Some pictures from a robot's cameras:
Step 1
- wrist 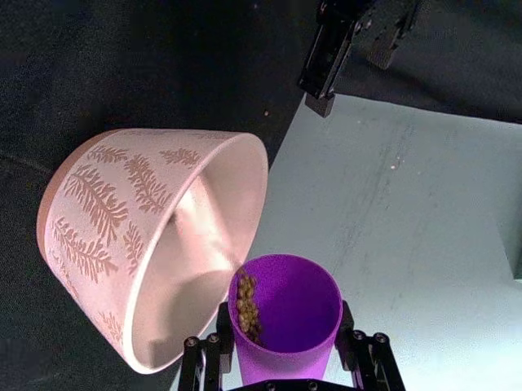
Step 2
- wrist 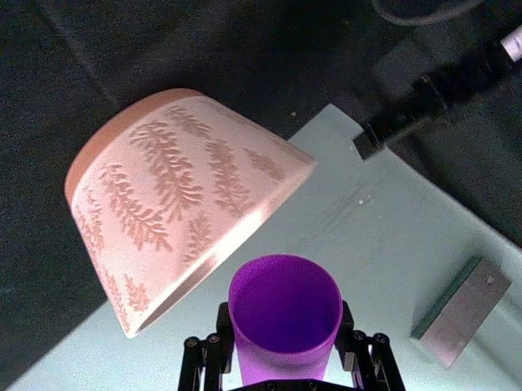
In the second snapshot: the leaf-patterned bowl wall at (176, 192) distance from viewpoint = 12.6 cm
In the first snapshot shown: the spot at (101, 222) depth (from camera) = 13.0 cm
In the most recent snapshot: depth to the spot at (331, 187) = 80.2 cm
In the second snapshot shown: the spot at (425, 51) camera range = 68.8 cm
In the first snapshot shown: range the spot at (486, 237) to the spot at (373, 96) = 39.0 cm
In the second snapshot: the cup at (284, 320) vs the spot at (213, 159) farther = the cup at (284, 320)
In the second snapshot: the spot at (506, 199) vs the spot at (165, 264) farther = the spot at (506, 199)
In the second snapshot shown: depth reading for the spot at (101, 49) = 11.3 cm
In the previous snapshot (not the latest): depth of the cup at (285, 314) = 17.1 cm
